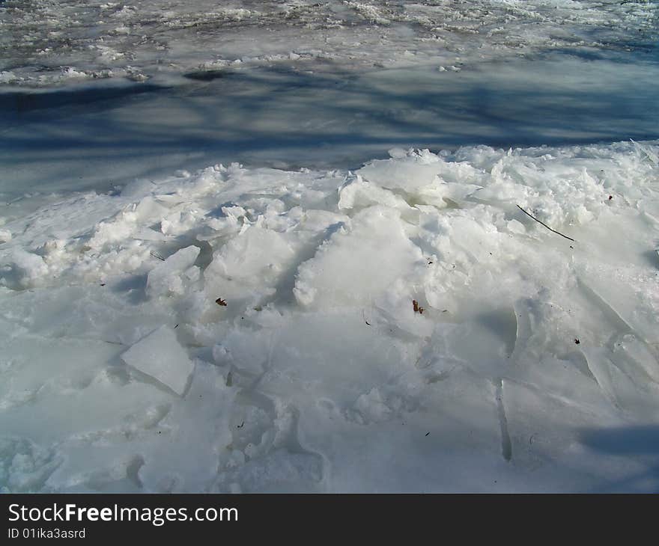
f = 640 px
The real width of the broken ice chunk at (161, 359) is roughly 0.29 metres.
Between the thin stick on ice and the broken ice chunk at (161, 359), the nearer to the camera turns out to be the broken ice chunk.
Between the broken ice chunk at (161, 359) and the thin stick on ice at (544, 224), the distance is 2.24 metres.
